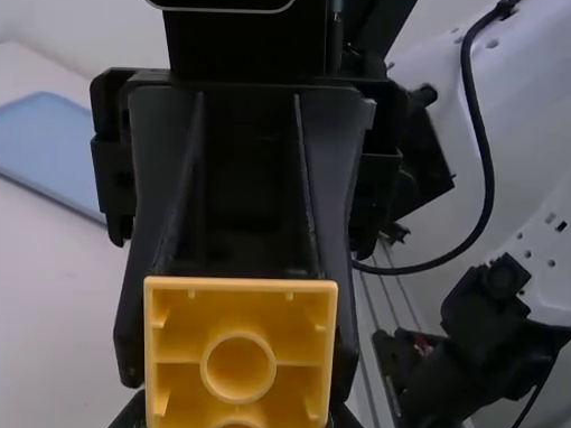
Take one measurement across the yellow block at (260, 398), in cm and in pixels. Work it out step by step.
Actual span ~ 3.1 cm
Edges: (146, 398), (328, 398)
Span in the image = 328 - 146 = 182 px
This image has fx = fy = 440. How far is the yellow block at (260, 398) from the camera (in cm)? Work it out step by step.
Distance from the camera = focal length * actual span / span in the image = 440 * 3.1 / 182 = 7.5 cm
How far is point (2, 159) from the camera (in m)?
0.505
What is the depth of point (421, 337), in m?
0.530
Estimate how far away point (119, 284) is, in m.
0.439
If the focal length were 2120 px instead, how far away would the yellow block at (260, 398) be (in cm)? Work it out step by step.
Distance from the camera = focal length * actual span / span in the image = 2120 * 3.1 / 182 = 36.1 cm
